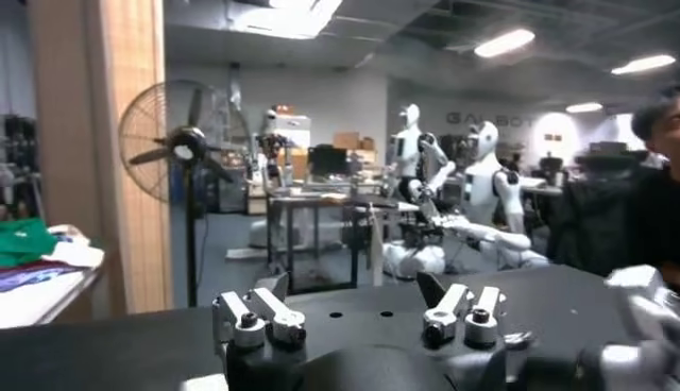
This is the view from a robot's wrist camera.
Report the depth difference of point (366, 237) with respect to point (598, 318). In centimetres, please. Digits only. 361
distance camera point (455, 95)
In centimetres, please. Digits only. 733
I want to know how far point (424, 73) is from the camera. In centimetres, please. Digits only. 727
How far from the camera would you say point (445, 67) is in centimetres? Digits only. 723
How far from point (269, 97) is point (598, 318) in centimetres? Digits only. 718
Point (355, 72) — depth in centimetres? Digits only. 723
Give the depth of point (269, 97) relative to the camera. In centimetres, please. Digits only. 714
